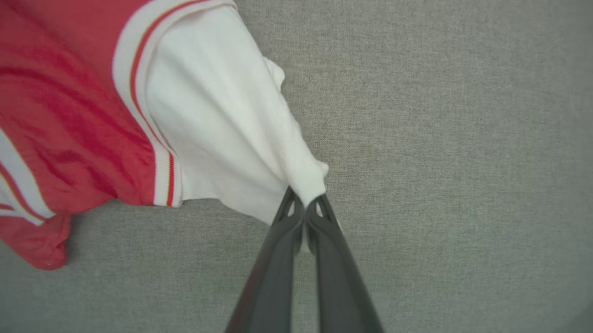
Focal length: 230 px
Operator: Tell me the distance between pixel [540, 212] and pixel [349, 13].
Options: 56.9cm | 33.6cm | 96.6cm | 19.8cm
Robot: 19.8cm
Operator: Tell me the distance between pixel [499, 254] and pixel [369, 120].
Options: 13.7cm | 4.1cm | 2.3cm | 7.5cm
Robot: 13.7cm
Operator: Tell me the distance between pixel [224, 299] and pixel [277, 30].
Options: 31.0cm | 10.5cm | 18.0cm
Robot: 18.0cm
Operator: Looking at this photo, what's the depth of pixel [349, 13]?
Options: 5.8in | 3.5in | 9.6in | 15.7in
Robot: 5.8in
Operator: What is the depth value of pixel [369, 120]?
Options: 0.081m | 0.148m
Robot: 0.148m
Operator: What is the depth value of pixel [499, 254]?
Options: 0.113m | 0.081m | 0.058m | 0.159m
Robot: 0.159m
